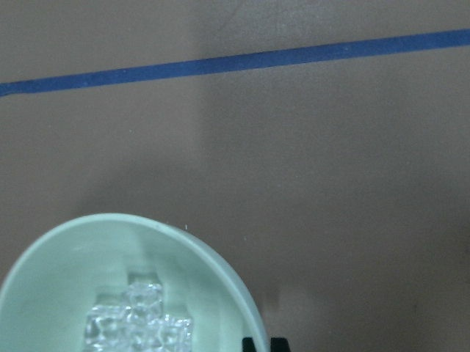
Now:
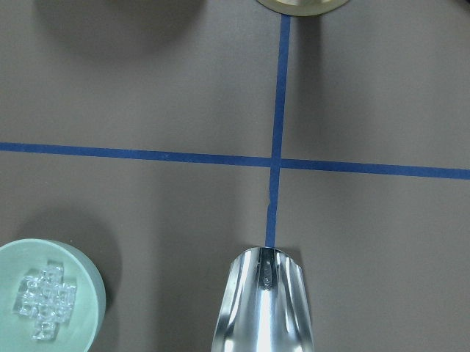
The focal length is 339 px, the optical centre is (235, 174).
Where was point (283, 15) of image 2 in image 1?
out of view
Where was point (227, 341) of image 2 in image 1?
out of view
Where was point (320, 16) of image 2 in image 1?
out of view
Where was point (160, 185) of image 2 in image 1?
[341, 103]
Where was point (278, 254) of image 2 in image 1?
out of view
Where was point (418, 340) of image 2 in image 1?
out of view
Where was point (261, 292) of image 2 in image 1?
out of view
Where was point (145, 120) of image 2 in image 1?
out of view
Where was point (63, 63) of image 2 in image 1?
out of view
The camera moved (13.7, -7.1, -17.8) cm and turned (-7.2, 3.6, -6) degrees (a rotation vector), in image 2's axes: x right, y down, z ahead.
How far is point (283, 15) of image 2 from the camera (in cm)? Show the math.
Match in image 1: out of view, so can't triangulate
Estimated depth ≈ 36.1 cm
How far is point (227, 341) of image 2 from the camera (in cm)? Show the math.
Match in image 1: out of view, so can't triangulate
Estimated depth ≈ 33.0 cm
